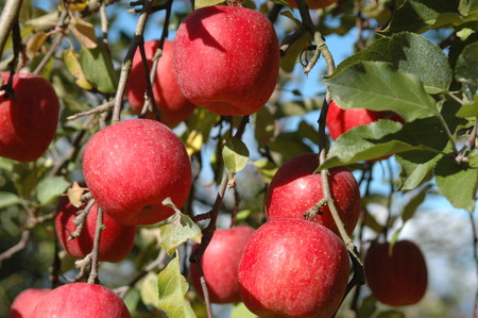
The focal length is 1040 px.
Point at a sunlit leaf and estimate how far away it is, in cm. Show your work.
Location: (381, 90)
Edge pixels: (327, 79), (434, 102)
Size in pixels = sqrt((434 - 327)**2 + (102 - 79)**2) = 109 px
True size ~ 7.6 cm
Distance from the camera = focal length * true size / size in pixels = 1040 * 7.6 / 109 = 72.5 cm
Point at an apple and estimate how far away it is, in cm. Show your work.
Location: (226, 59)
Edge pixels: (201, 7), (254, 112)
Size in pixels = sqrt((254 - 201)**2 + (112 - 7)**2) = 118 px
True size ~ 9.7 cm
Distance from the camera = focal length * true size / size in pixels = 1040 * 9.7 / 118 = 85.5 cm
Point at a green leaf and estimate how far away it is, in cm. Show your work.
Location: (409, 59)
Edge pixels: (352, 55), (450, 69)
Size in pixels = sqrt((450 - 352)**2 + (69 - 55)**2) = 99 px
True size ~ 7.3 cm
Distance from the camera = focal length * true size / size in pixels = 1040 * 7.3 / 99 = 76.7 cm
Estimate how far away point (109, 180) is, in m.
0.806
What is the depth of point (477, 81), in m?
0.733
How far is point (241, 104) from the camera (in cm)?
87.1
